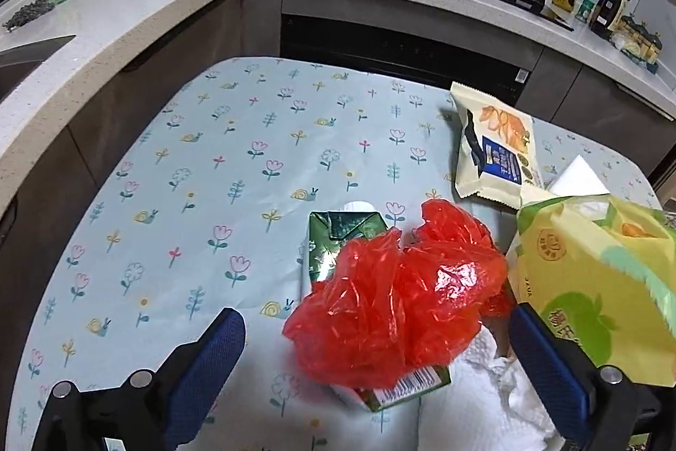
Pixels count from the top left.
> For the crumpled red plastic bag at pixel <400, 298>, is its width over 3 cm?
Yes.
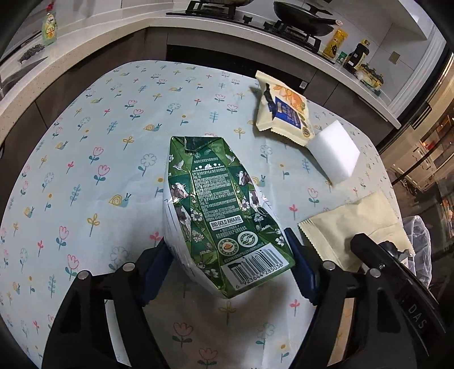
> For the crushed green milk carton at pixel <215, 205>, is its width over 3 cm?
Yes.
